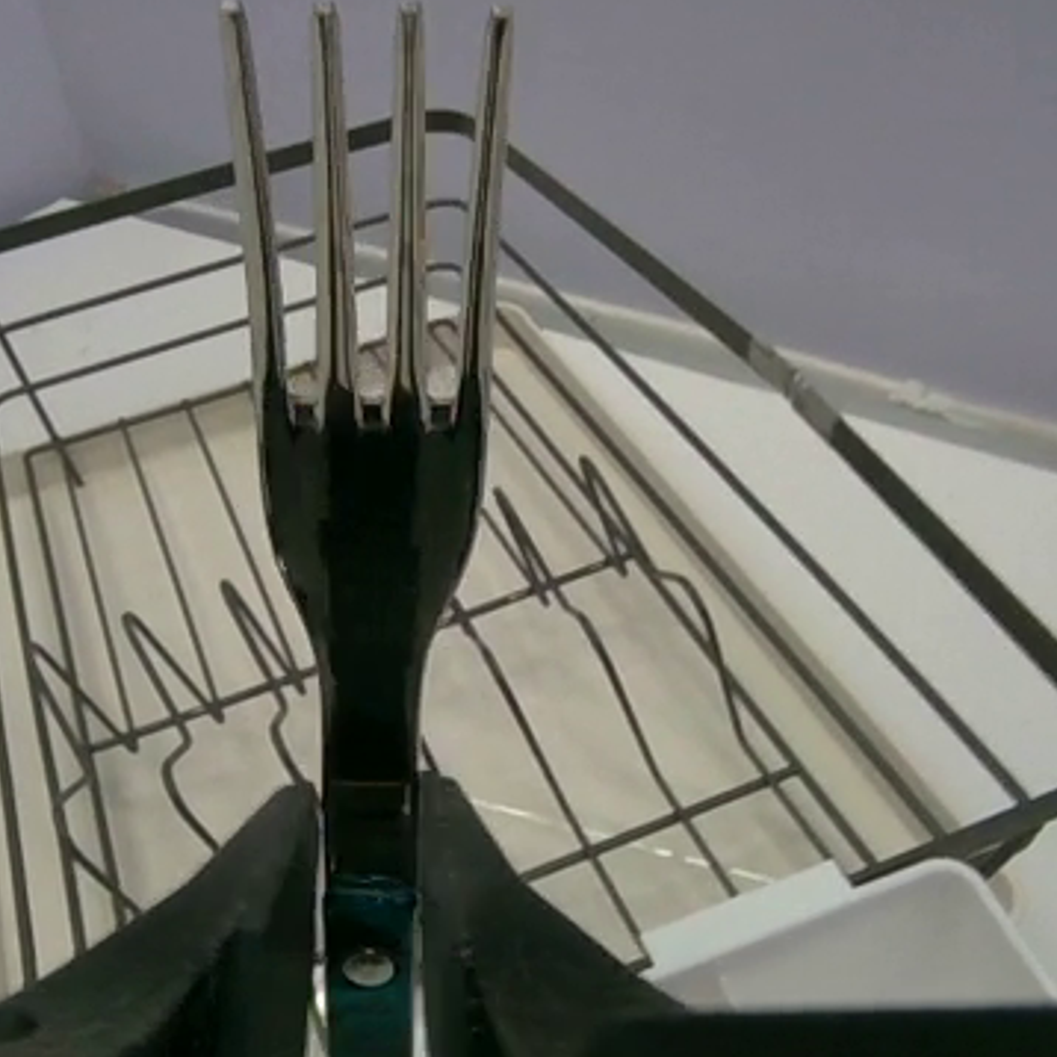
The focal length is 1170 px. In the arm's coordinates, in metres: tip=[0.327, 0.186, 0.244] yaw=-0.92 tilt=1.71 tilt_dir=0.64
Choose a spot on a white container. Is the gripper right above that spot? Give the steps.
White container: pixel (872, 934)
Where the gripper would land: (367, 809)
Gap right in the image ~ 0.083 m
Gap up in the image ~ 0.031 m, ignoring height (the point only appears below the landing spot because of the viewpoint)
Image right, in the arm's axes = (cos(yaw), sin(yaw)) = (cos(-0.92), sin(-0.92)) = (0.606, -0.796)
Image up, in the arm's axes = (-sin(yaw), cos(yaw)) = (0.796, 0.606)
Move = gap right * image right + gap up * image up = 0.083 * (0.606, -0.796) + 0.031 * (0.796, 0.606) = (0.075, -0.047) m
Target = tip + move = (0.327, 0.186) + (0.075, -0.047) = (0.402, 0.139) m
Distance to move = sqrt(0.075**2 + (-0.047)**2) = 0.089 m
Lined up (within 0.02 m)? 0.089 >= 0.02, so no
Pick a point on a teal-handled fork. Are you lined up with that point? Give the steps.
Teal-handled fork: pixel (373, 532)
Where the gripper would land: (367, 809)
Gap right in the image ~ 0.008 m
Gap up in the image ~ 0.004 m
Image right, in the arm's axes = (cos(yaw), sin(yaw)) = (cos(-0.92), sin(-0.92)) = (0.606, -0.796)
Image up, in the arm's axes = (-sin(yaw), cos(yaw)) = (0.796, 0.606)
Move = gap right * image right + gap up * image up = 0.008 * (0.606, -0.796) + 0.004 * (0.796, 0.606) = (0.008, -0.004) m
Target = tip + move = (0.327, 0.186) + (0.008, -0.004) = (0.335, 0.182) m
Distance to move = sqrt(0.008**2 + (-0.004)**2) = 0.009 m
Lined up (within 0.02 m)? 0.009 < 0.02, so yes
